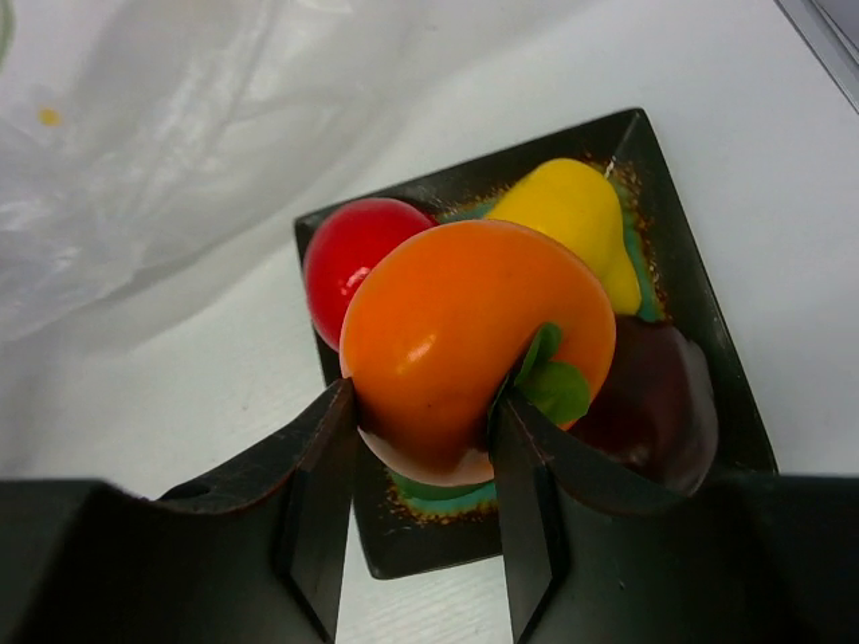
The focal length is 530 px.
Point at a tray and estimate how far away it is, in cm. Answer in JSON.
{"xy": [443, 544], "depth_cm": 26.7}
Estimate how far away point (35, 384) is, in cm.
34.3
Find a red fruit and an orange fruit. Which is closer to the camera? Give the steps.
Red fruit: pixel (357, 260), depth ≈ 23.6 cm
Orange fruit: pixel (457, 322), depth ≈ 12.4 cm
Comparison: 12.4 < 23.6
Closer to the camera: orange fruit
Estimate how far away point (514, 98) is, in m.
0.316
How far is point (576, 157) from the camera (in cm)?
28.5
